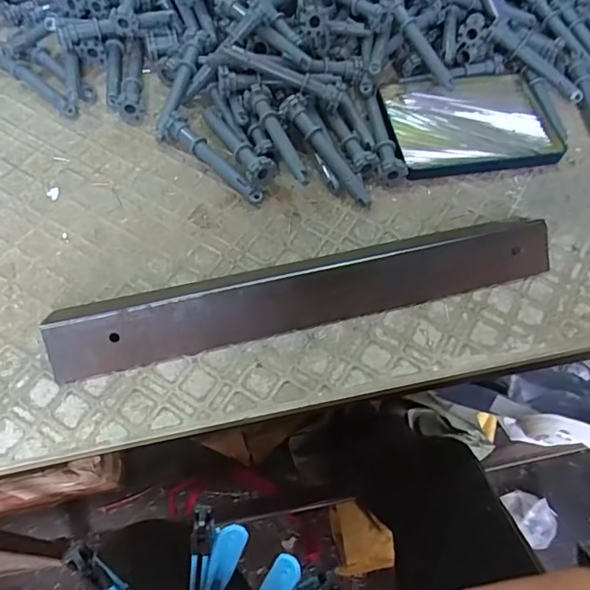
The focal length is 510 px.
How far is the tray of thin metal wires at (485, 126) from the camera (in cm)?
40.9
